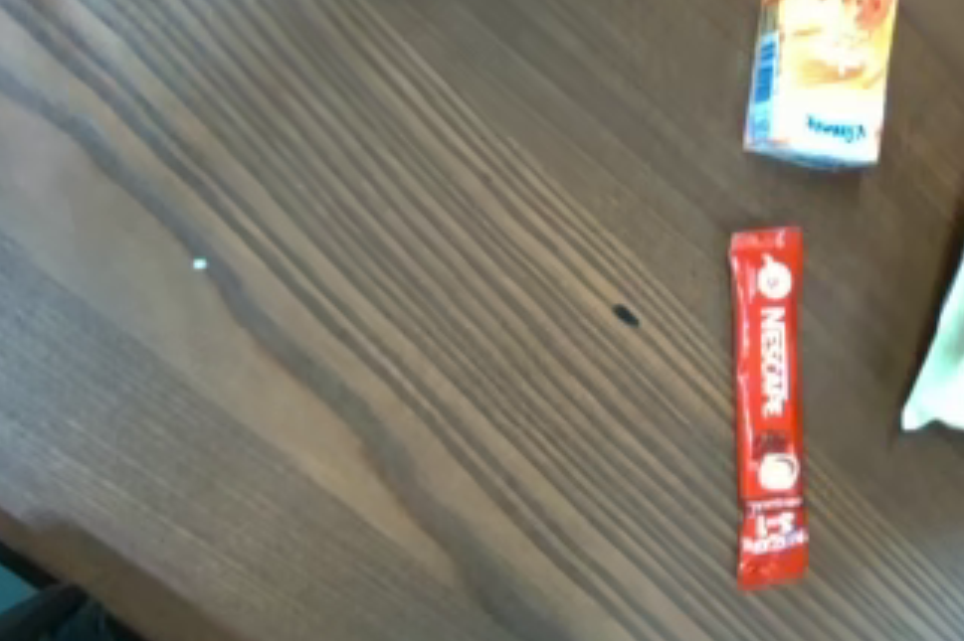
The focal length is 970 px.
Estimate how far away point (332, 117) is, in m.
0.368
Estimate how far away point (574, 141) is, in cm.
39.6
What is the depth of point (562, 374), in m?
0.399
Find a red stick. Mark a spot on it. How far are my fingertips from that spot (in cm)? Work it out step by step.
Where the fingertips would meet: pixel (585, 636), depth ≈ 9.5 cm
Red stick: pixel (771, 409), depth ≈ 41.6 cm
Ahead = object depth - fingertip depth = 41.6 - 9.5 = 32.1 cm
Right of the fingertips ≈ 7.6 cm
Down from the fingertips ≈ 1.6 cm
Straight-line distance = √(ahead² + right² + down²) = √(32.1² + 7.6² + 1.6²) = 33.0 cm
